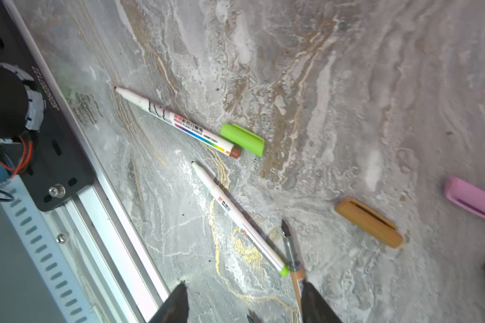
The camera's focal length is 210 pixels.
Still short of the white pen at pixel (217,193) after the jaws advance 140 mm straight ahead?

no

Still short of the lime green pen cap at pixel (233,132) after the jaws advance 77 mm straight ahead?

yes

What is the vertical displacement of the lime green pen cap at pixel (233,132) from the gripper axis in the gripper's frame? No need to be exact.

40 mm up

